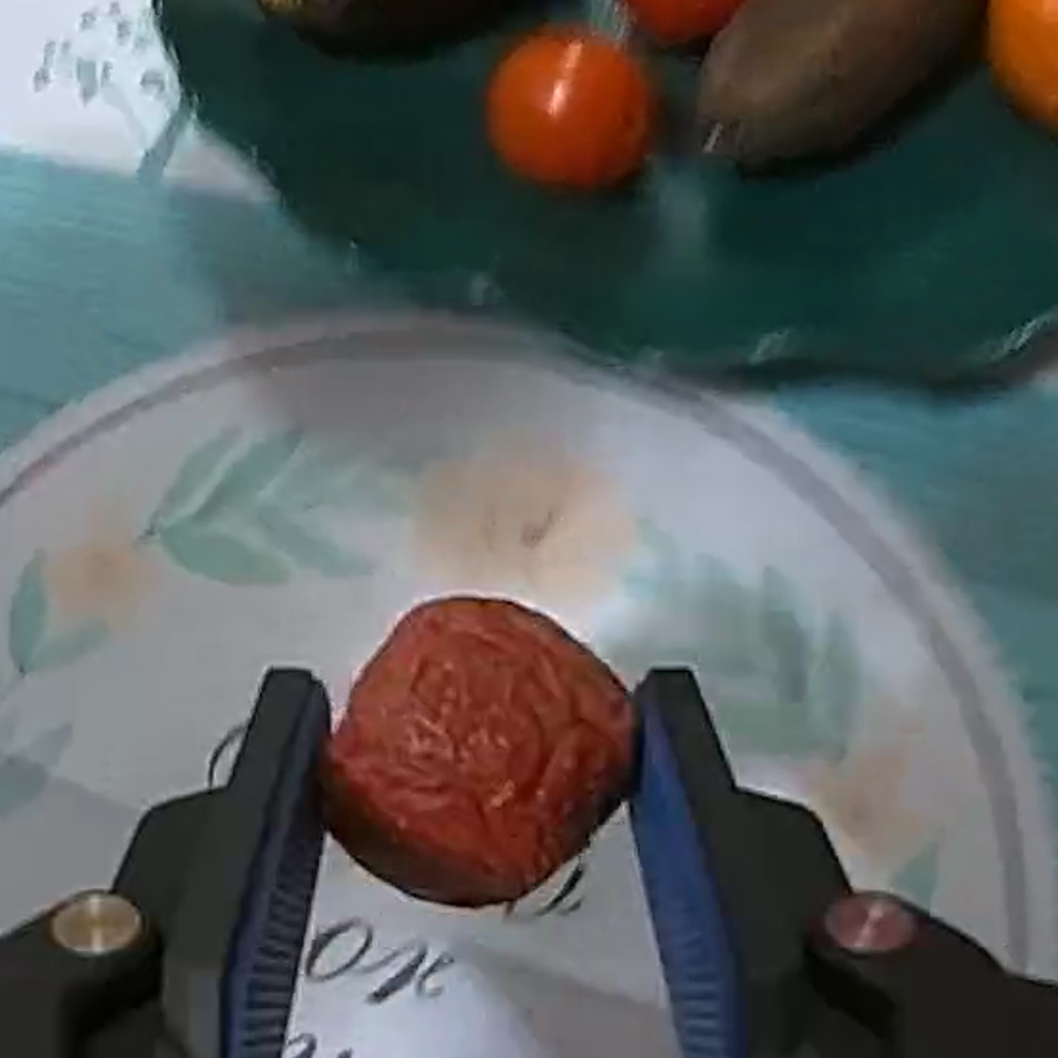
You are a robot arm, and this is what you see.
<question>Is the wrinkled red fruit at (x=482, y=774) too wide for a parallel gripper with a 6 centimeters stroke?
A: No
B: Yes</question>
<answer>A: No</answer>
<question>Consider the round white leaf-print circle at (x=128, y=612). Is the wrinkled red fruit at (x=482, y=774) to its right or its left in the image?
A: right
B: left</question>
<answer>A: right</answer>
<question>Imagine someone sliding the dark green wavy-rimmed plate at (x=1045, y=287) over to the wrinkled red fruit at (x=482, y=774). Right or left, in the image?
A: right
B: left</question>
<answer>B: left</answer>
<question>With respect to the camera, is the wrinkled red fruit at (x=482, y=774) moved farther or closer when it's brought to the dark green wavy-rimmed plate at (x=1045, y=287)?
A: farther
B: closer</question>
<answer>A: farther</answer>
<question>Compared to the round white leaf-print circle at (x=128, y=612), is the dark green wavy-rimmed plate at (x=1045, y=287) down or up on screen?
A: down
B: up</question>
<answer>B: up</answer>
